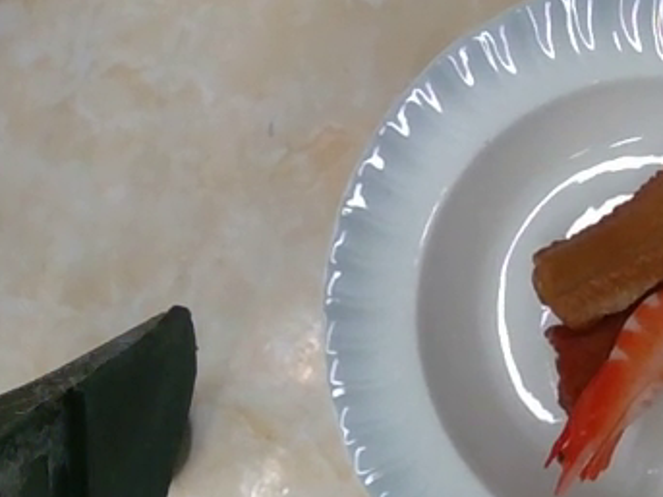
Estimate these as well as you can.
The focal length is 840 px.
closer to camera (point (592, 449) vs point (196, 39)):
Point (592, 449)
closer to camera (point (379, 397) vs point (130, 93)):
Point (379, 397)
distance from camera to point (0, 318):
41.6 centimeters
point (155, 109) depth:
38.2 centimeters
point (155, 109) to point (0, 318) dist:
12.5 centimeters
point (522, 352) depth (from camera):
28.0 centimeters
